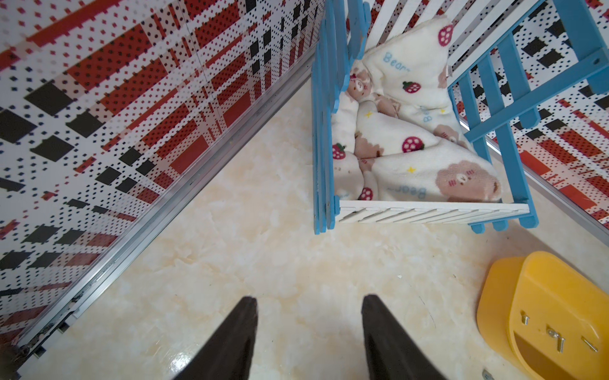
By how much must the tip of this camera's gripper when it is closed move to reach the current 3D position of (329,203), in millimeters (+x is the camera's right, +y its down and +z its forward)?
(26, -33, 161)

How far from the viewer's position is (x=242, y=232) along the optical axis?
320 mm

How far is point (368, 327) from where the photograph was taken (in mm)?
89

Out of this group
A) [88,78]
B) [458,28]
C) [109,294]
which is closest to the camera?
[88,78]

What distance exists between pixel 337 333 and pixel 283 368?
0.083 metres

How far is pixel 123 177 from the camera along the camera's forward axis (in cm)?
26.9

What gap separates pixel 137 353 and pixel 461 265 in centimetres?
48.8

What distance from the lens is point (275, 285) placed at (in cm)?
30.8

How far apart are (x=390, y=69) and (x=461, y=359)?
0.435m

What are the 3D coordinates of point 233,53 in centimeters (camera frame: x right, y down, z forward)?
(-10.4, -17.8, 30.2)

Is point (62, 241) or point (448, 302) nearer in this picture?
point (62, 241)

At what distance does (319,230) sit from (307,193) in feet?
0.233

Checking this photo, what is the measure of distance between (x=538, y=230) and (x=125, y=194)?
0.706 metres

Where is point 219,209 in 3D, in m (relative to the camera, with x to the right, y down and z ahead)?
(-0.132, 0.031, 0.323)

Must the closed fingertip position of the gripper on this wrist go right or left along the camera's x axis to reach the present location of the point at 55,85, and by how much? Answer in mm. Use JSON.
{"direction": "left", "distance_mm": 192}

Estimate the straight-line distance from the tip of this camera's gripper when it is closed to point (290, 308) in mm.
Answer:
237

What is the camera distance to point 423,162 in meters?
0.311

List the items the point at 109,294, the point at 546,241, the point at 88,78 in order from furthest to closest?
the point at 546,241 > the point at 109,294 > the point at 88,78

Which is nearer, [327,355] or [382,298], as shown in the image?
[327,355]

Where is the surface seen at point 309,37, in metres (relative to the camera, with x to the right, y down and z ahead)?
(0.003, -0.306, 0.465)

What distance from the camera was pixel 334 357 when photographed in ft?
0.972

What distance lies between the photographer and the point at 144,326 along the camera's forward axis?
10.62 inches

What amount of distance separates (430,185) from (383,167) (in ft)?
0.227

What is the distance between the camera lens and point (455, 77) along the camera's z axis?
0.414 metres

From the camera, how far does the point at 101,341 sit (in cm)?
25.9

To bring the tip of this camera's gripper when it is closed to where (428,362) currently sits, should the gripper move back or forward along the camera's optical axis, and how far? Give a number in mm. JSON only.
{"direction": "back", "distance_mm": 34}
